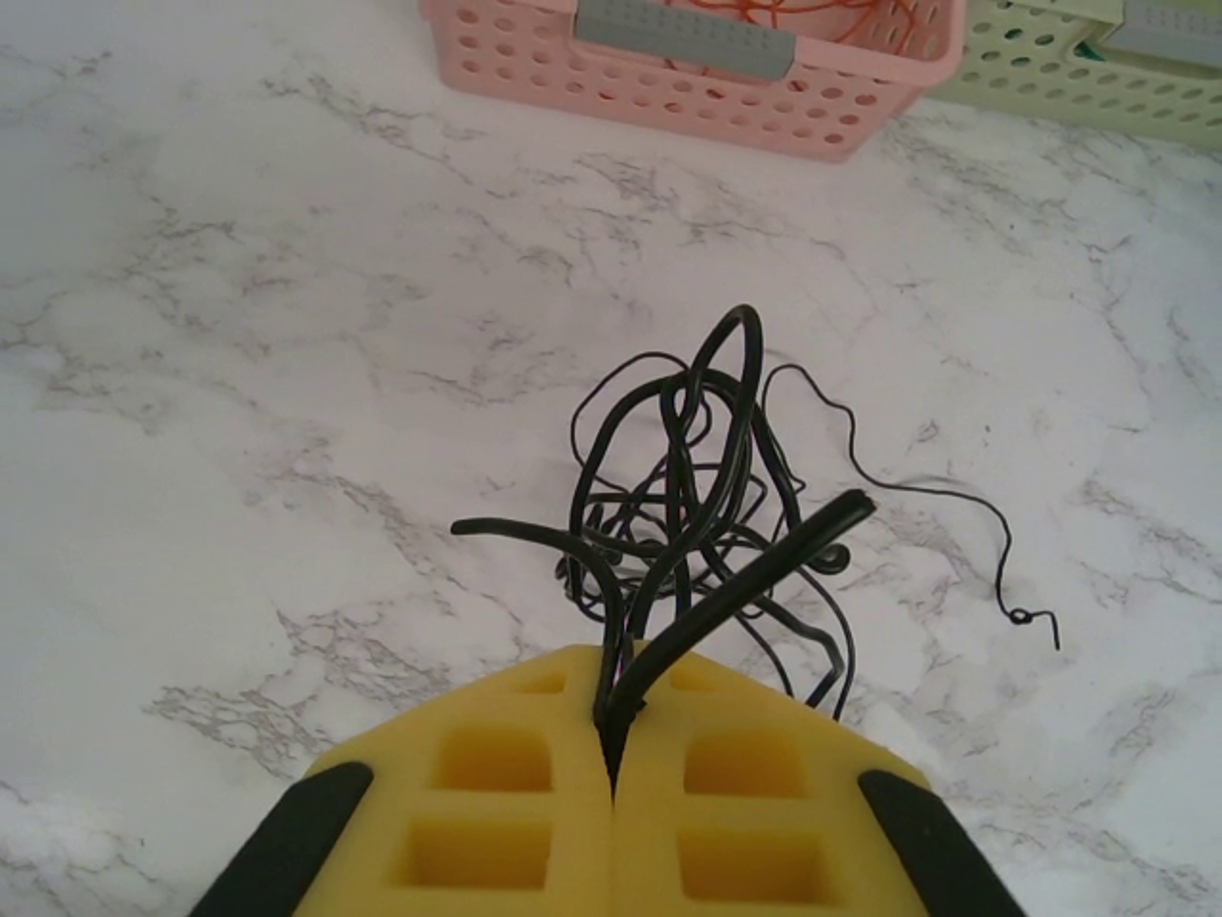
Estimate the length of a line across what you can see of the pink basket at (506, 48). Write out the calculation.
Real span ≈ 20.6 cm
Opposite edges: (443, 81), (942, 81)
Span in pixels = 942 - 443 = 499 px
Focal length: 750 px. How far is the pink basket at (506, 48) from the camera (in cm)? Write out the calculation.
Distance from the camera = focal length * real span / span in pixels = 750 * 20.6 / 499 = 31.0 cm
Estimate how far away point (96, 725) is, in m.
0.274
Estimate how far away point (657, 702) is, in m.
0.076
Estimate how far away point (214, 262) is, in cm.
30.8
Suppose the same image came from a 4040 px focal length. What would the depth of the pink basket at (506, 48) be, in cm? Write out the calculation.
Distance from the camera = focal length * real span / span in pixels = 4040 * 20.6 / 499 = 166.8 cm
